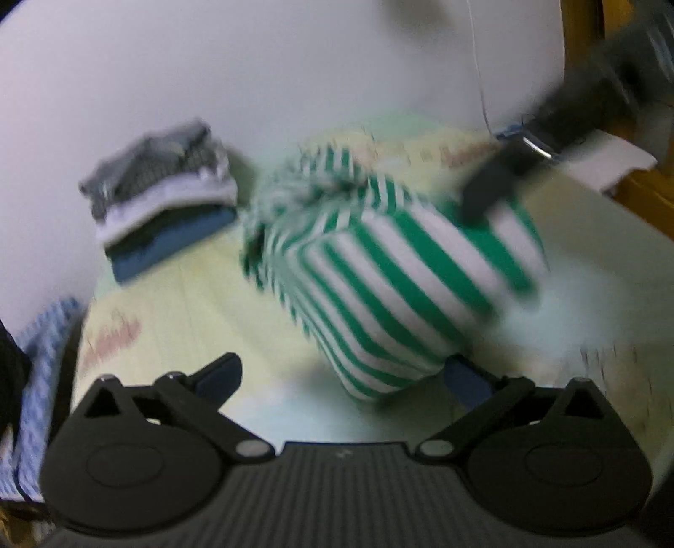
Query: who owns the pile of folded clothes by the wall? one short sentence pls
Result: I can't tell from the photo who owns them.
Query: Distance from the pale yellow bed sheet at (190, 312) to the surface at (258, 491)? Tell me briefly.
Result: About 0.331 m apart.
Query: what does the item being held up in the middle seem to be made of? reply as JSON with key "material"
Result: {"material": "fabric"}
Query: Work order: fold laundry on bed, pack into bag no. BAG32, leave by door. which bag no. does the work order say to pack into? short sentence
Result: The work order says bag no. BAG32.
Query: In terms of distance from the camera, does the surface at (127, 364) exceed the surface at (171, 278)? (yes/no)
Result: No
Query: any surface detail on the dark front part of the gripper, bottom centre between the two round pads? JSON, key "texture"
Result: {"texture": "fine parallel ridges"}
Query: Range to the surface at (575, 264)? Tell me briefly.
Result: Somewhere near 0.256 m.
